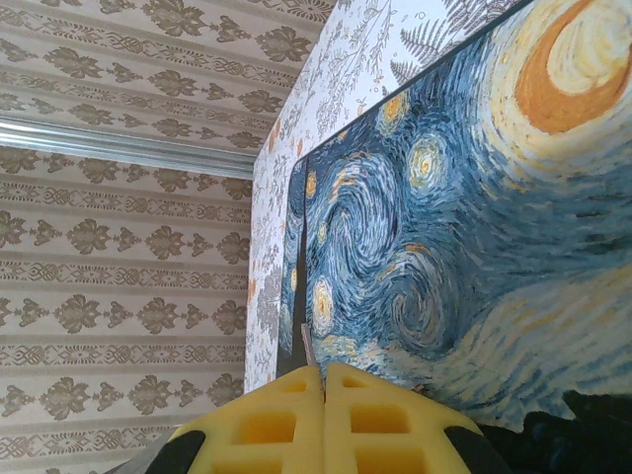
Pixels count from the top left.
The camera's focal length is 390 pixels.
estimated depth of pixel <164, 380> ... 71 centimetres
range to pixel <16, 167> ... 70 centimetres
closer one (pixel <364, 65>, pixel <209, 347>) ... pixel <364, 65>
